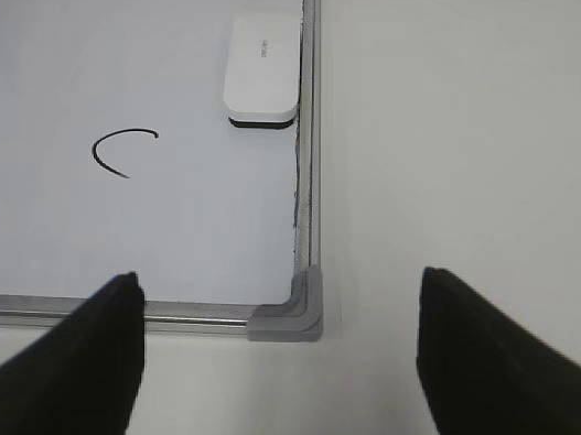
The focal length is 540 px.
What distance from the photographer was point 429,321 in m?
0.115

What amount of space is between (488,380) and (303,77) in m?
0.422

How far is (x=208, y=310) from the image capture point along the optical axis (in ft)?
1.145

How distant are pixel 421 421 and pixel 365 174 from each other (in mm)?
186

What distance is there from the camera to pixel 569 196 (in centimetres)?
41.5

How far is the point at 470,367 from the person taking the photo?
0.315 feet

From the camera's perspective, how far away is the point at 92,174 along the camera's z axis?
420 millimetres

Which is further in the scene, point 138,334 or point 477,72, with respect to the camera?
point 477,72

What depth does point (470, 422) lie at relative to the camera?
9.7 centimetres

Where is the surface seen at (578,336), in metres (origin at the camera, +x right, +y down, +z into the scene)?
(0.182, 0.075, 0.351)

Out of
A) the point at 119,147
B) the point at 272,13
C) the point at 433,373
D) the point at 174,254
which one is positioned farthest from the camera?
the point at 272,13

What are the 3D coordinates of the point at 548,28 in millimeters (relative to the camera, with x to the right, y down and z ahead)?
(255, -188, 535)

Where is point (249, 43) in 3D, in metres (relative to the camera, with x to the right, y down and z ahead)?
(-0.037, -0.156, 0.479)

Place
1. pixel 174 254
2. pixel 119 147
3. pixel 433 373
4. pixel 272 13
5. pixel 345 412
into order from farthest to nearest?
pixel 272 13, pixel 119 147, pixel 174 254, pixel 345 412, pixel 433 373

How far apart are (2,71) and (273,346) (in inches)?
14.26

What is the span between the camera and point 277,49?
474 millimetres

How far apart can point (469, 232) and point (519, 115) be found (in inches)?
5.43

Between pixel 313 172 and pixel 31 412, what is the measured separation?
1.176 ft

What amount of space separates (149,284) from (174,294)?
19 millimetres

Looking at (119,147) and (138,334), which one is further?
(119,147)

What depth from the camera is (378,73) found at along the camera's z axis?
498 millimetres

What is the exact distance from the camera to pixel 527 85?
19.18 inches

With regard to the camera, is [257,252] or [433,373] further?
[257,252]
